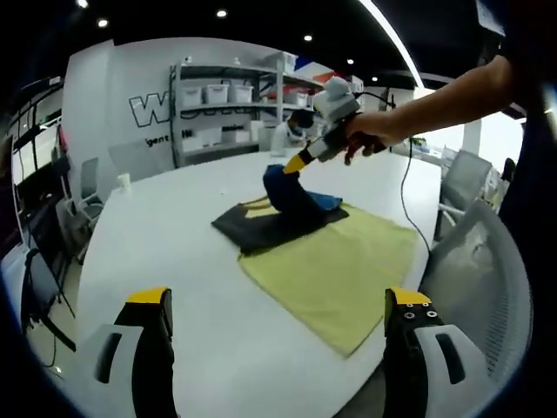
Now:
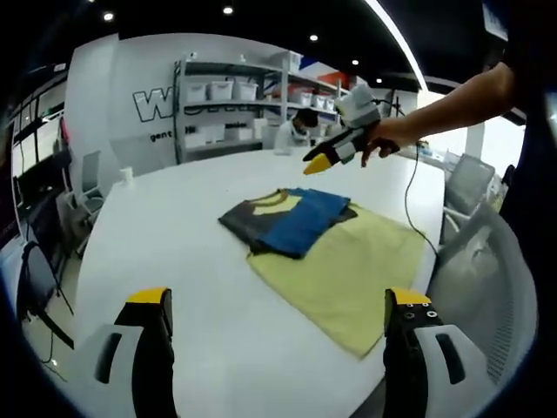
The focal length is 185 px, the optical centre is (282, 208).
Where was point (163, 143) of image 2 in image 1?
[160, 147]
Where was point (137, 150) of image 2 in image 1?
[135, 155]
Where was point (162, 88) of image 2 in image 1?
[158, 93]
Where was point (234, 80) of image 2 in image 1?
[230, 83]
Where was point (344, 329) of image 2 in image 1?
[332, 328]
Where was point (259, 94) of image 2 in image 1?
[255, 96]
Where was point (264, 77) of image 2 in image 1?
[259, 79]
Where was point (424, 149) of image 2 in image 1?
[421, 146]
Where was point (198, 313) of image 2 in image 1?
[192, 313]
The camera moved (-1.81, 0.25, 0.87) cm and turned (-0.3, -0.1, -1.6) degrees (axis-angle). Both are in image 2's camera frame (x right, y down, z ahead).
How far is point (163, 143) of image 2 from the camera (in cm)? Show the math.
Same point in image 1: (160, 147)
Lens distortion: too large to triangulate
Depth ≈ 206.2 cm
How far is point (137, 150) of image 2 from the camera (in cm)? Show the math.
Same point in image 1: (135, 155)
Lens distortion: too large to triangulate
Depth ≈ 92.4 cm
